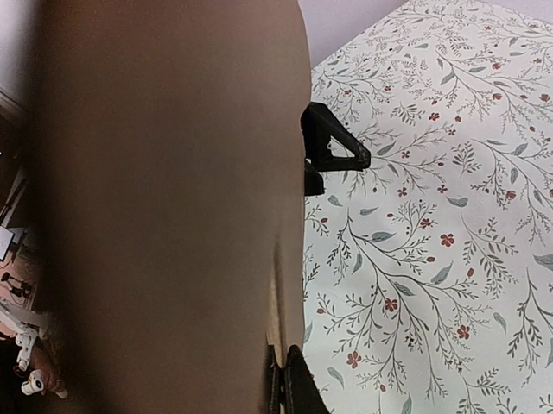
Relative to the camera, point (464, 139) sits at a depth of 13.1 inches.
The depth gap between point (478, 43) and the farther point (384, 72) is 4.7 inches.
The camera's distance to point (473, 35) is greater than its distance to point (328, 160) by 5.4 inches.
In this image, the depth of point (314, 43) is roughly 26.8 inches.
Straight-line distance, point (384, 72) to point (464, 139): 9.6 inches.
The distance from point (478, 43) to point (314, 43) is 16.4 inches.
